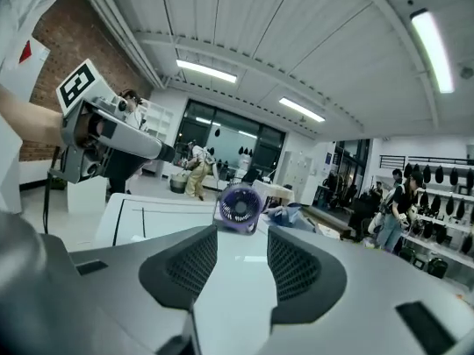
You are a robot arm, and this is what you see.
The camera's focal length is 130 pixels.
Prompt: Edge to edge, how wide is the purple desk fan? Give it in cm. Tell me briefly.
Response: About 14.9 cm.

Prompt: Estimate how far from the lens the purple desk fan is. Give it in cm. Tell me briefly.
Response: Around 44.5 cm.

